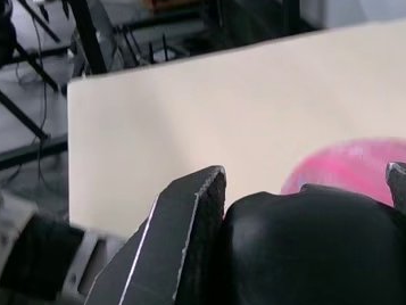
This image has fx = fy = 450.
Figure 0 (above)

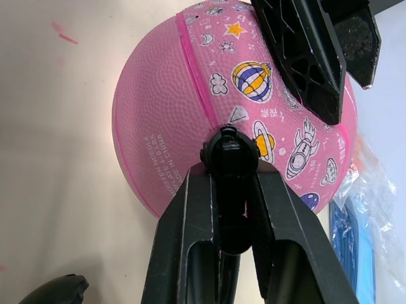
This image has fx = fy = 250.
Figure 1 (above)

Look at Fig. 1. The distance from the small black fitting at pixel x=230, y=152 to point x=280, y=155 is 4 cm.
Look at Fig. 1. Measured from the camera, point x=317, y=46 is 10 cm away.
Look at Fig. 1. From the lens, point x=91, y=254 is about 19 cm away.
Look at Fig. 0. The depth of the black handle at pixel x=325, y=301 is 7 cm.
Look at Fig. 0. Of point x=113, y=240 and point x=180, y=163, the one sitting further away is point x=180, y=163.
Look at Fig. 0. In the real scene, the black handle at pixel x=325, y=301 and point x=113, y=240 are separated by 31 cm, point to point.
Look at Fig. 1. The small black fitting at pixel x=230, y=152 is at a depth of 8 cm.
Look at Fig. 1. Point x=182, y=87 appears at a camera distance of 11 cm.
